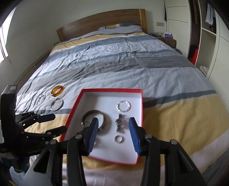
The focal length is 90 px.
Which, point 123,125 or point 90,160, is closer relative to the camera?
point 90,160

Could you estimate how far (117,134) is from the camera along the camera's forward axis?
216 millimetres

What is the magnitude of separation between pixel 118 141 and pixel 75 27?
6.595 ft

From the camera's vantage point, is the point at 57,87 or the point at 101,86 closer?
the point at 101,86

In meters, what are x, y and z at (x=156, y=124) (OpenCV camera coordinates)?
(0.111, 0.082, 0.207)

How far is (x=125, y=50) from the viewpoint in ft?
2.014

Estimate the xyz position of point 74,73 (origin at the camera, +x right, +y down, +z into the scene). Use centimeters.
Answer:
(-24.0, -11.9, 48.4)

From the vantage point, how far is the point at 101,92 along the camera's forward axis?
0.973 ft

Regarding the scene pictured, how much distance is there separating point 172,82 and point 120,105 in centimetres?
22.4

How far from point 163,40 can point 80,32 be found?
1600 mm

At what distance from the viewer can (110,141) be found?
205 millimetres

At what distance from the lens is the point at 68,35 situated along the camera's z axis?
1.424m

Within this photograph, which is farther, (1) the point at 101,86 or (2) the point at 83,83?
(2) the point at 83,83

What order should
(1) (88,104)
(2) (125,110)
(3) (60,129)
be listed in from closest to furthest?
(3) (60,129)
(2) (125,110)
(1) (88,104)

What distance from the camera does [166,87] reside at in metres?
0.282

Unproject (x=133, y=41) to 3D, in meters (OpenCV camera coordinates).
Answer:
(0.190, -0.518, 0.776)

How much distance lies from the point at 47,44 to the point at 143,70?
7.883ft

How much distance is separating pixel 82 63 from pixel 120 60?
278 mm

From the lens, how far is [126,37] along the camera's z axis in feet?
3.119

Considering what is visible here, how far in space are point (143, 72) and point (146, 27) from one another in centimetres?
158.9

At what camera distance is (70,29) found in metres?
1.333

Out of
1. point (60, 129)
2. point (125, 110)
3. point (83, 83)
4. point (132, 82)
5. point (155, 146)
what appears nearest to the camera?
point (155, 146)

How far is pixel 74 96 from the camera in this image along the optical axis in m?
0.343
